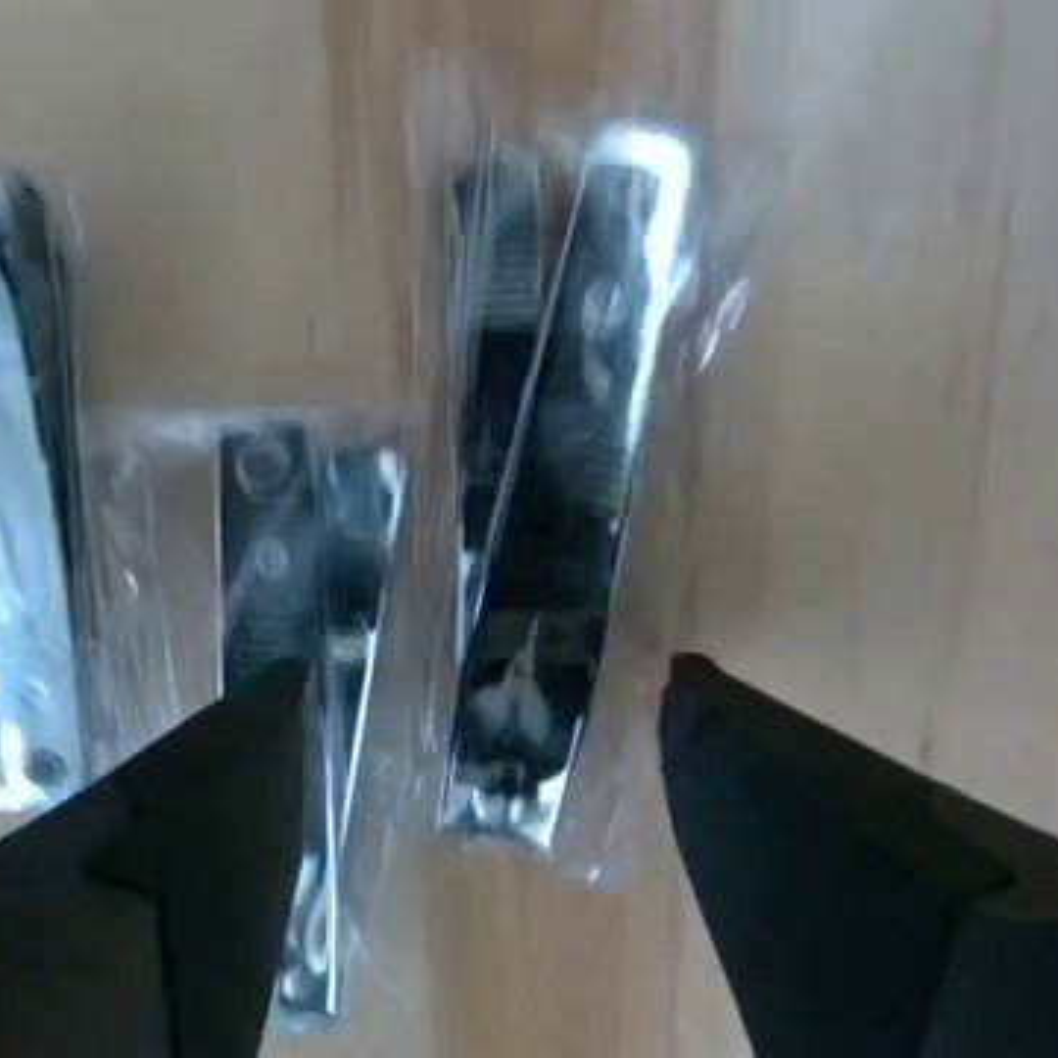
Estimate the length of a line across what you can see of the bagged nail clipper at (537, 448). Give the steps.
True size ≈ 8.7 cm
Endpoints: (471, 839), (597, 103)
Size in pixels = sqrt((597 - 471)^2 + (839 - 103)^2) = 747 px
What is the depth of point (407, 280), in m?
0.11
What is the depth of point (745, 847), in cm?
8.4
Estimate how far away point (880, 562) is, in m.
0.11
